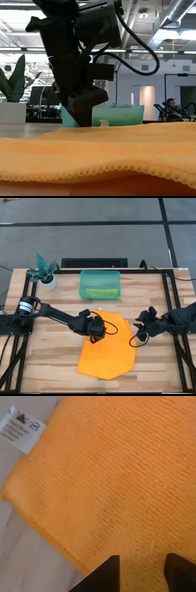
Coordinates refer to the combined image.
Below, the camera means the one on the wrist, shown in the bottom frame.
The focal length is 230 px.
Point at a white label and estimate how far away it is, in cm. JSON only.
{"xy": [20, 430], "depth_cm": 13.1}
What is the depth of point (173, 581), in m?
0.095
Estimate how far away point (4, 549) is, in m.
0.135
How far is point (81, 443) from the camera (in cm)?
12.3
